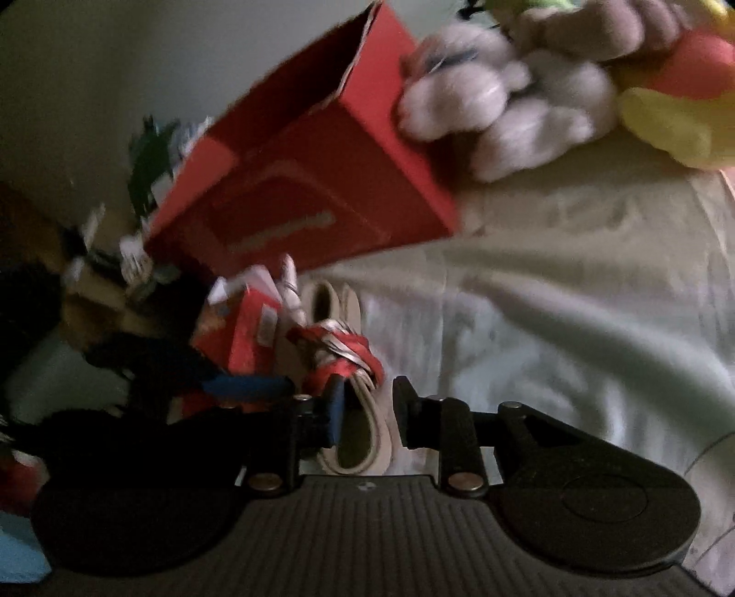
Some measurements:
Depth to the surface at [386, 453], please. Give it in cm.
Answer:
17.8 centimetres
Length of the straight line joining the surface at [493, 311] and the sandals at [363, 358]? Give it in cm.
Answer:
7.9 centimetres
